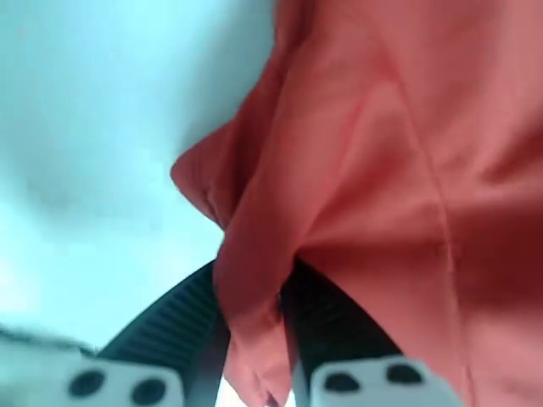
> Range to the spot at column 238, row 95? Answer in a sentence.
The camera is separated from the spot at column 238, row 95 by 10.0 cm.
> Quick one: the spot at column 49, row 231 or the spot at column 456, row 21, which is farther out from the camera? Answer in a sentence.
As for the spot at column 456, row 21 and the spot at column 49, row 231, the farther away is the spot at column 49, row 231.
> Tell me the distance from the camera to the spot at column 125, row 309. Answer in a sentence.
The range from the camera to the spot at column 125, row 309 is 14.3 cm.
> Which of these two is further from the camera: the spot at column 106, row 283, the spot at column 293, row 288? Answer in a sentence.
Comparing the spot at column 106, row 283 with the spot at column 293, row 288, the object at greater depth is the spot at column 106, row 283.
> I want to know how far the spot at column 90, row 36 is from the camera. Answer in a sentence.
The range from the camera to the spot at column 90, row 36 is 9.5 cm.
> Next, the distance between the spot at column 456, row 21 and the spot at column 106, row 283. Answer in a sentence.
The segment joining the spot at column 456, row 21 and the spot at column 106, row 283 has a length of 13.6 cm.
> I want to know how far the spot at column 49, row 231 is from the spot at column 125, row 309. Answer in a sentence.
The estimated distance from the spot at column 125, row 309 to the spot at column 49, row 231 is 3.9 cm.
